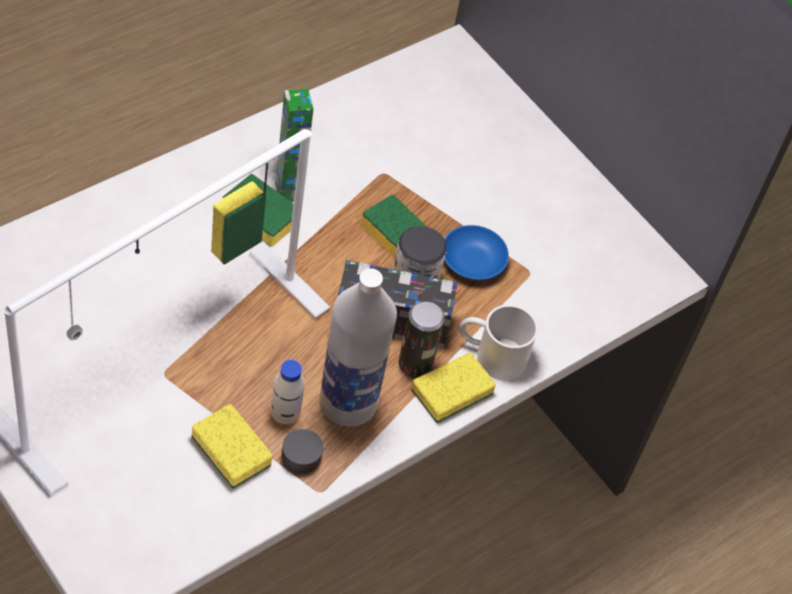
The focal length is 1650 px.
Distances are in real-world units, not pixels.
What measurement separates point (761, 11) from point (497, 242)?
58.5cm

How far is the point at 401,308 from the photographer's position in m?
2.47

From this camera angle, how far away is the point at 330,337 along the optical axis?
7.566 ft

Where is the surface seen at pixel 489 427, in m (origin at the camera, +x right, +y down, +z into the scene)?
(0.186, 0.260, 3.276)

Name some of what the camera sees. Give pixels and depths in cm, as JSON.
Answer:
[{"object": "bottle", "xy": [288, 393], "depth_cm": 235.5}]

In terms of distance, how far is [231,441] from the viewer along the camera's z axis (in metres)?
2.36

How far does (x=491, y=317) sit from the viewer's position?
2.49 meters

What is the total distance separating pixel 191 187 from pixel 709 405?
126.7 cm

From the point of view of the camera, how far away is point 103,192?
2633mm

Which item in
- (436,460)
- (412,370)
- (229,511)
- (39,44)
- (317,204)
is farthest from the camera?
(39,44)

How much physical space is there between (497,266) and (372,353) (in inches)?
16.44

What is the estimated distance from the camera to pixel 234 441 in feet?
7.75

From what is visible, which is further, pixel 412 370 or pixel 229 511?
pixel 412 370

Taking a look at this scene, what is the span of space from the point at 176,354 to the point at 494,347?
1.560ft

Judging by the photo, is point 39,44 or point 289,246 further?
point 39,44

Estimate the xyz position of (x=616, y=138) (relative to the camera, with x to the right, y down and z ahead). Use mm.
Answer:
(362, -261, 2705)

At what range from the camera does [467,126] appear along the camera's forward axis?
2.81m

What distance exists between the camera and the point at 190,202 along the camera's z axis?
2187 millimetres
